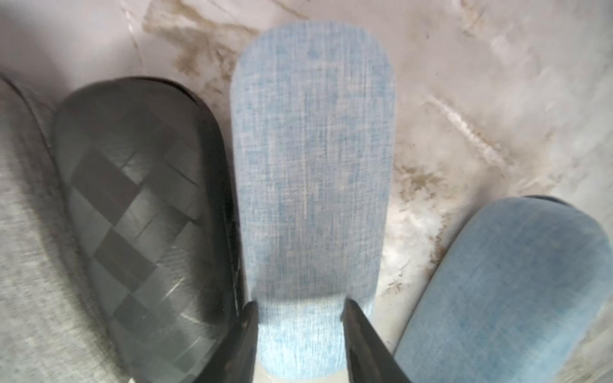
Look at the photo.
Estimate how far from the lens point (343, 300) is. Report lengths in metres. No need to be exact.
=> Maybe 0.09 m.
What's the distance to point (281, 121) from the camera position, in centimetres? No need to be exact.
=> I'd estimate 7 cm.
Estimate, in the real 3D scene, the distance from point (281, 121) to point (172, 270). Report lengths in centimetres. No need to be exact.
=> Close to 7 cm.
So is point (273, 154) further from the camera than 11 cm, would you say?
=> No
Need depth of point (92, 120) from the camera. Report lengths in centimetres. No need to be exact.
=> Around 7 cm.
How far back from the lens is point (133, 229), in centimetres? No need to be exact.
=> Depth: 8 cm.
